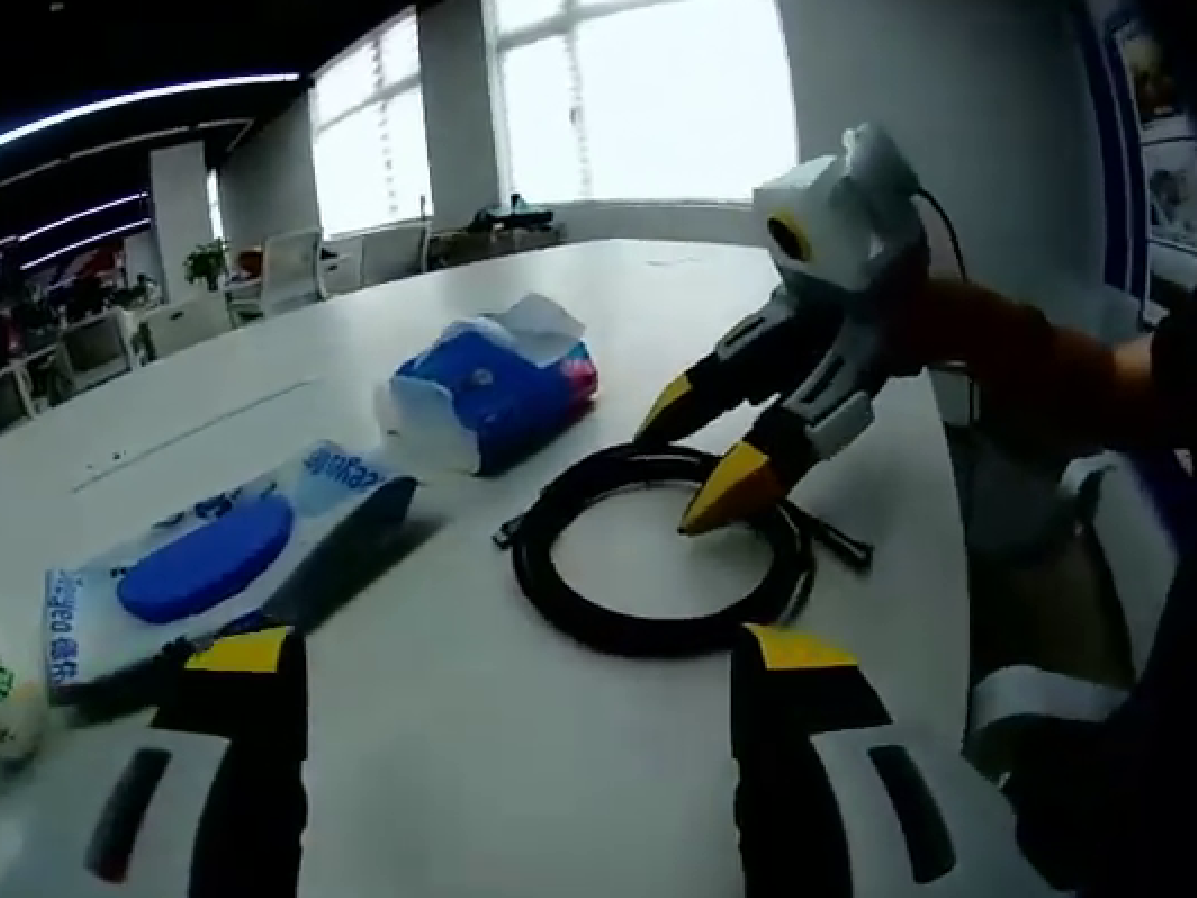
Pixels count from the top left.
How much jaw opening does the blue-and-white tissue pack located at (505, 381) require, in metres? Width-wise, the blue-and-white tissue pack located at (505, 381) comes in at 0.096 metres.
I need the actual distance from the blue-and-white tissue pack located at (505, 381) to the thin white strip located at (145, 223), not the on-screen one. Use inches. Between the blue-and-white tissue pack located at (505, 381) and the thin white strip located at (145, 223), the distance is 232.9 inches.
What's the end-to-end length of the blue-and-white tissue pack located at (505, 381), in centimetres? The longest side of the blue-and-white tissue pack located at (505, 381) is approximately 14.3 centimetres.
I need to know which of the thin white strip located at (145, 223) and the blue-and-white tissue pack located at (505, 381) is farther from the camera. Between the thin white strip located at (145, 223) and the blue-and-white tissue pack located at (505, 381), the one lying at greater depth is the thin white strip.
